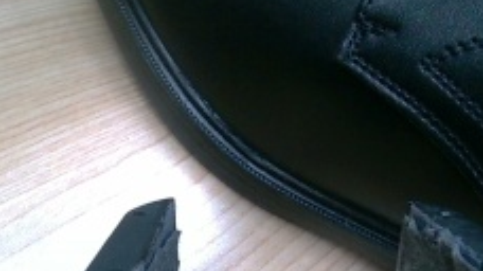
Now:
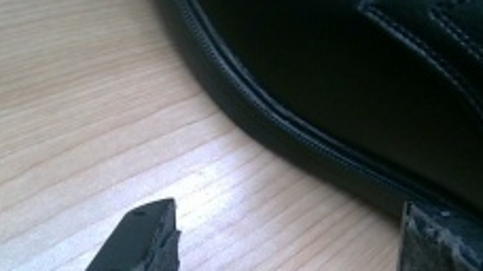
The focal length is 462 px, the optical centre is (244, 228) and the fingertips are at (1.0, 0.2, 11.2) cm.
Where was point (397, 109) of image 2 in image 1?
[384, 164]
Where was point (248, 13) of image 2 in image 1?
[216, 55]
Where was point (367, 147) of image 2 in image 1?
[352, 199]
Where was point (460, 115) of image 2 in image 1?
[455, 177]
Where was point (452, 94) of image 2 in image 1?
[446, 155]
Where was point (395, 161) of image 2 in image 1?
[382, 215]
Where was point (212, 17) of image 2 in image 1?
[176, 57]
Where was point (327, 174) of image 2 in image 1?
[307, 223]
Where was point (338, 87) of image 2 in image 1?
[319, 138]
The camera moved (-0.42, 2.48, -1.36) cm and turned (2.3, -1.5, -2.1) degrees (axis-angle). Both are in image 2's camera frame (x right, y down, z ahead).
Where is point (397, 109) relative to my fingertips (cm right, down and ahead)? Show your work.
In image 1: (384, 164)
Lens distortion: small
Corrected for the turn = (384, 164) rotated by (-2.3, 1.5, 2.1) degrees = (399, 188)
Disparity in y = 188 − 109 = 79 px
Pixels from centre = 188 − 228 = -40 px
Depth = (focal length × move down − pixels from centre × move ahead) / disparity = (462 × 2.48 − (-40) × (-1.36)) / 79 = (1145.76 − 54.4) / 79 = 1091.36 / 79 = 13.8 cm
Right of the camera = (x − centre x) × depth / focal length = (397 − 244) × 13.8 / 462 = 4.6 cm
Down from the camera = (y − centre y) × depth / focal length = (109 − 228) × 13.8 / 462 = -3.6 cm
Offset = (right, down, depth) − fingertips = (4.6, -3.6, 13.8) − (1.0, 0.2, 11.2) = (3.6, -3.8, 2.6) cm
Between the fingers? no
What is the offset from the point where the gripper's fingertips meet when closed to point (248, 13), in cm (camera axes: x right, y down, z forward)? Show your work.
In image 1: (216, 55)
Lens distortion: small
Corrected for the turn = (216, 55) rotated by (-2.3, 1.5, 2.1) degrees = (234, 75)
Disparity in y = 75 − 13 = 62 px
Pixels from centre = 75 − 228 = -153 px
Depth = (focal length × move down − pixels from centre × move ahead) / disparity = (462 × 2.48 − (-153) × (-1.36)) / 62 = (1145.76 − 208.08) / 62 = 937.68 / 62 = 15.1 cm
Right of the camera = (x − centre x) × depth / focal length = (248 − 244) × 15.1 / 462 = 0.1 cm
Down from the camera = (y − centre y) × depth / focal length = (13 − 228) × 15.1 / 462 = -7.0 cm
Offset = (right, down, depth) − fingertips = (0.1, -7.0, 15.1) − (1.0, 0.2, 11.2) = (-0.9, -7.2, 3.9) cm
Between the fingers? no
